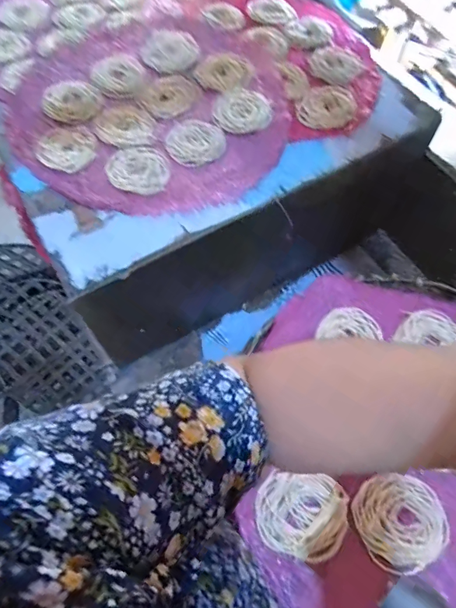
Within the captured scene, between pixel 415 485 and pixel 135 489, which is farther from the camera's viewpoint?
pixel 415 485

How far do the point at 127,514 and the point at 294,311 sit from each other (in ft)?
0.961

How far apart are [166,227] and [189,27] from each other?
1.184ft

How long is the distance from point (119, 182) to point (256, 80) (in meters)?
0.242

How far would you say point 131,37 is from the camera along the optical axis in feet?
1.930

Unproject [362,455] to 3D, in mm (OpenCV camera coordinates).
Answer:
(74, 83, 225)

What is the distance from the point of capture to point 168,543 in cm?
19.5

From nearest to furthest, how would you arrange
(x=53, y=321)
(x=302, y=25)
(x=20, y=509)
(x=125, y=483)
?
(x=20, y=509), (x=125, y=483), (x=302, y=25), (x=53, y=321)

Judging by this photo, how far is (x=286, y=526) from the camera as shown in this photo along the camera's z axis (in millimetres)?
352

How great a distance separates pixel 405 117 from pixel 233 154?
23.5 centimetres

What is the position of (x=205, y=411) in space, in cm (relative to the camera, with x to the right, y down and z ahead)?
(-1.2, 6.0, 22.9)

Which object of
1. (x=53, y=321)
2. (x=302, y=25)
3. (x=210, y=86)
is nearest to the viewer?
(x=210, y=86)

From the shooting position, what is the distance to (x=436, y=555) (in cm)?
33.9

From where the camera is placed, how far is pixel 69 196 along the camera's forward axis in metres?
0.477

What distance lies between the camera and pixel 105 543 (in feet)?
0.553

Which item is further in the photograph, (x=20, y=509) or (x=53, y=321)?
(x=53, y=321)

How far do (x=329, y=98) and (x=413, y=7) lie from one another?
1.776 ft

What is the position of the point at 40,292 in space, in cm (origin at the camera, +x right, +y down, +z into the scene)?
(-60.9, -3.9, 133.9)

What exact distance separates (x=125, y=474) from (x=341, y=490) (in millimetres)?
243

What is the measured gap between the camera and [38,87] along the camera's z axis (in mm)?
553

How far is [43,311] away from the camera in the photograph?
1312 millimetres

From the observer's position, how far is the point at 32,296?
1295mm

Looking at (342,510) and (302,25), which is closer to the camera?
(342,510)
